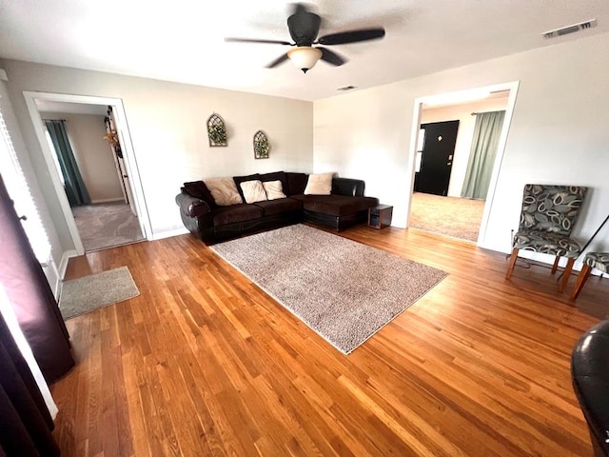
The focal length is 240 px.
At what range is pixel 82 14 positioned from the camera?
1.86 m

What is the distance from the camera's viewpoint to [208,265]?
10.1 feet

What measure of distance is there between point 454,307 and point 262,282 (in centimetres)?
189

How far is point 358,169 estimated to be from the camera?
16.2 ft

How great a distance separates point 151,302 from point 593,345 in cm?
285

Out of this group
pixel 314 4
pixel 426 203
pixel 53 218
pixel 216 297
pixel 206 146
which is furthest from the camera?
pixel 426 203

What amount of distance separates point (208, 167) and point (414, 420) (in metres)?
4.43

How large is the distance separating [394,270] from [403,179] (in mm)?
2054

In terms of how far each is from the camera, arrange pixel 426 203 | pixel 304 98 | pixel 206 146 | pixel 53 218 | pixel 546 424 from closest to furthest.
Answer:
pixel 546 424, pixel 53 218, pixel 206 146, pixel 304 98, pixel 426 203

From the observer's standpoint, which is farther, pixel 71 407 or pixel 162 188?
pixel 162 188

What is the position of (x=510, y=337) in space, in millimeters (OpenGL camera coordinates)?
(1574, -832, -1831)

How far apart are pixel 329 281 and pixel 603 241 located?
118 inches

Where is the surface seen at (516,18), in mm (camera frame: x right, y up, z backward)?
(1806, 1790, -2045)

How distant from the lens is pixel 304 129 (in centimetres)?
559

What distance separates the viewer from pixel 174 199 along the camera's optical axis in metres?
4.10

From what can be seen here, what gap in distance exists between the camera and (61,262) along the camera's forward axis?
10.1 ft

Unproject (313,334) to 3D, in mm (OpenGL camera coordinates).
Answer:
(72, -843, -1905)

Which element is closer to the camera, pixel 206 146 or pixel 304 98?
pixel 206 146

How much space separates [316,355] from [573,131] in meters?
3.59

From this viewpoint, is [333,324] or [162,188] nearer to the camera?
[333,324]

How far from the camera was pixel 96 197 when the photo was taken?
7090mm

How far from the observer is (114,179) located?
7301 mm

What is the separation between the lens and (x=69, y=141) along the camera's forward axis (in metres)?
6.41
